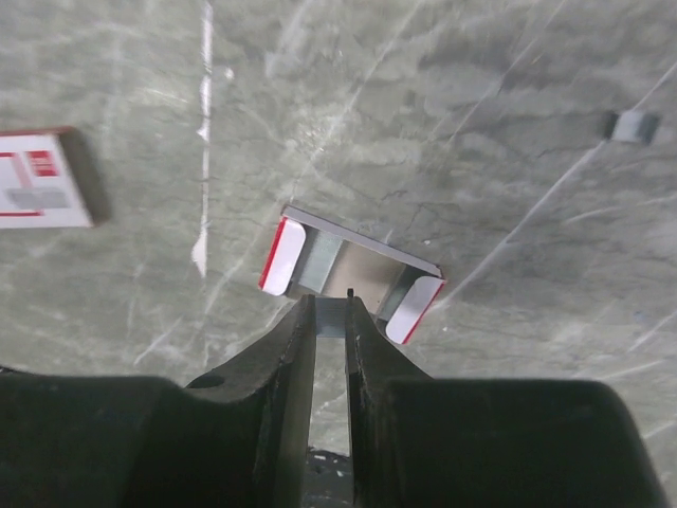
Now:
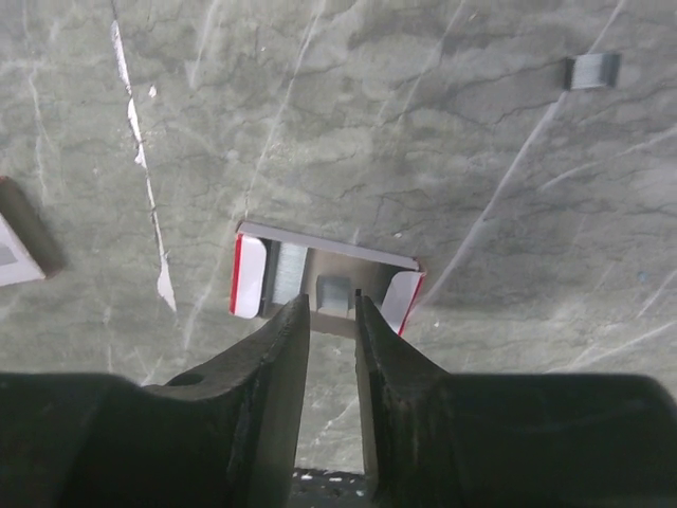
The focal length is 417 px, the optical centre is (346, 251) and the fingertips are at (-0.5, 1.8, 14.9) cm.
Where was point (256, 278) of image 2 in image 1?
[290, 260]
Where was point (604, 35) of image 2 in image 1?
[648, 97]
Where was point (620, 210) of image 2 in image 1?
[631, 253]
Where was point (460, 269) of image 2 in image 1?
[477, 282]
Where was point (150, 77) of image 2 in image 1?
[230, 60]
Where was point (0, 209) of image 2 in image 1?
[68, 158]
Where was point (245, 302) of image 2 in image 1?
[275, 280]
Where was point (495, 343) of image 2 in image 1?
[494, 354]
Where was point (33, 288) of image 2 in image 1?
[73, 233]
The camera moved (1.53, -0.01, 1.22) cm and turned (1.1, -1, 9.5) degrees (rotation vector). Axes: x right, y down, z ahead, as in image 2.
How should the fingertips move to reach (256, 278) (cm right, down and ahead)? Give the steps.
Same point in image 1: (290, 260)
Lens distortion: small
Without the rotation = (290, 260) rotated by (-1.1, 1, -9.5) degrees = (300, 276)
Disparity in x = 300 - 256 = 44 px
Pixels from centre = 300 - 346 = -46 px
Depth = (focal length × move right - pixels from centre × move ahead) / disparity = (417 × 1.53 - (-46) × 1.22) / 44 = (638.01 - (-56.12)) / 44 = 694.13 / 44 = 15.8 cm
Right of the camera = (x - centre x) × depth / focal length = (256 - 346) × 15.8 / 417 = -3.4 cm
Down from the camera = (y - centre y) × depth / focal length = (278 - 251) × 15.8 / 417 = 1.0 cm
From the fingertips = (right, down, depth) - fingertips = (-3.4, 1.0, 15.8) - (-0.5, 1.8, 14.9) = (-2.9, -0.8, 0.9) cm
Between the fingers? maybe
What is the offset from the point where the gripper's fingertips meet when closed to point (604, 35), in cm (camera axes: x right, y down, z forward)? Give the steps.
Same point in image 1: (648, 97)
Lens distortion: small
Without the rotation = (648, 97) rotated by (-1.1, 1, -9.5) degrees = (628, 56)
Disparity in x = 628 - 604 = 24 px
Pixels from centre = 628 - 346 = 282 px
Depth = (focal length × move right - pixels from centre × move ahead) / disparity = (417 × 1.53 - 282 × 1.22) / 24 = (638.01 - 344.04) / 24 = 293.97 / 24 = 12.2 cm
Right of the camera ≈ 7.7 cm
Down from the camera ≈ -6.4 cm
From the fingertips = (right, down, depth) - fingertips = (7.7, -6.4, 12.2) - (-0.5, 1.8, 14.9) = (8.2, -8.2, -2.7) cm
Between the fingers? no
